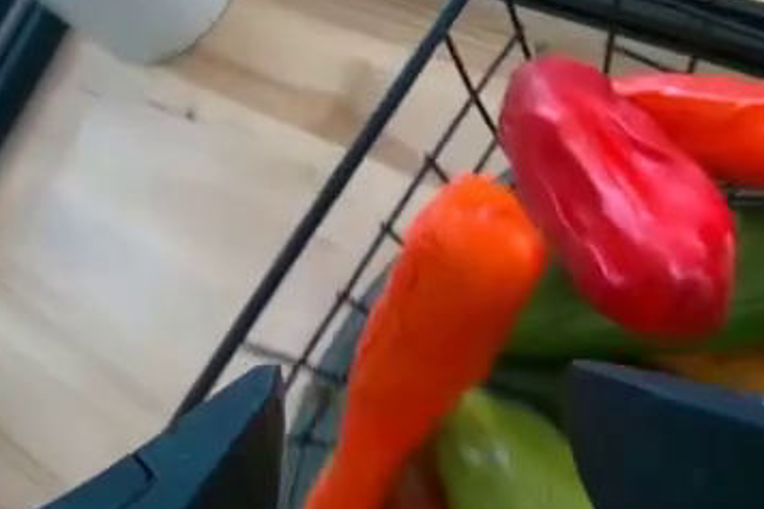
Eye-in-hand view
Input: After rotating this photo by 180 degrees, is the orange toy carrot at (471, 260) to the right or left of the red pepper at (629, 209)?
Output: Right
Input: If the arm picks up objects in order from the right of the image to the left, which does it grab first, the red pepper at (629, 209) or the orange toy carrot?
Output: The red pepper
